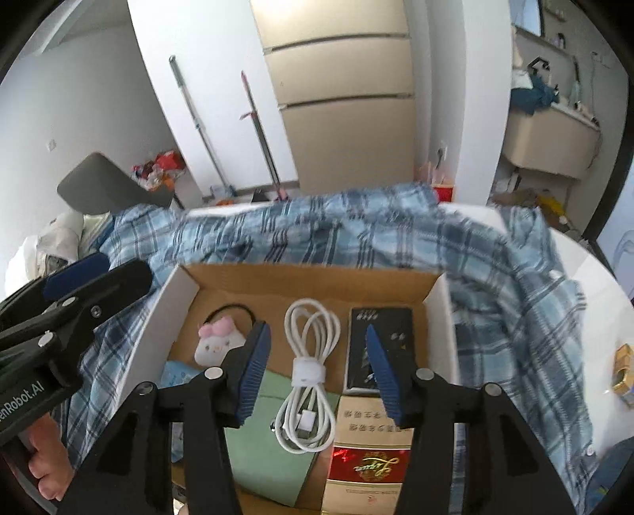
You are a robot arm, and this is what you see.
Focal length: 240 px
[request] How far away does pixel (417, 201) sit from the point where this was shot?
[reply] approximately 27.7cm
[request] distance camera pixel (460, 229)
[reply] approximately 20.8cm
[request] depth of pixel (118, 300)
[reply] approximately 8.2cm
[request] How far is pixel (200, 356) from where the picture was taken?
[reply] approximately 17.0cm
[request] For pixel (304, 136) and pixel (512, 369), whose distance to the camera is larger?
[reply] pixel (304, 136)
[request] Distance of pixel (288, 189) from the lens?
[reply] approximately 163.4cm
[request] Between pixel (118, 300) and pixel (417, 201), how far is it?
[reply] approximately 30.5cm
